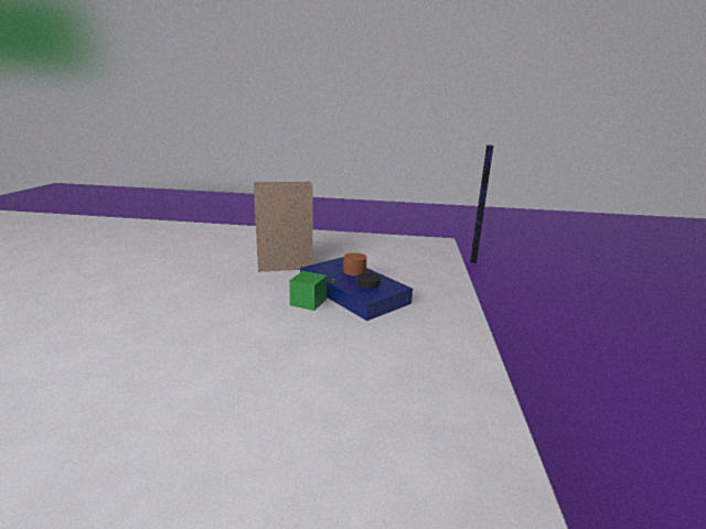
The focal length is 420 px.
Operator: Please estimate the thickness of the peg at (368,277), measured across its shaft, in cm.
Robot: 4.5 cm
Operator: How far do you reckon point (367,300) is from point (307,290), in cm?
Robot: 10.9 cm
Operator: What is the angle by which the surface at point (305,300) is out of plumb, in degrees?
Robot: 0°
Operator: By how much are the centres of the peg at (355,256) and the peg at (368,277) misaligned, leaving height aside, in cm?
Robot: 6.7 cm
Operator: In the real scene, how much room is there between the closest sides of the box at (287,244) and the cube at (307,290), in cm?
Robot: 13.1 cm
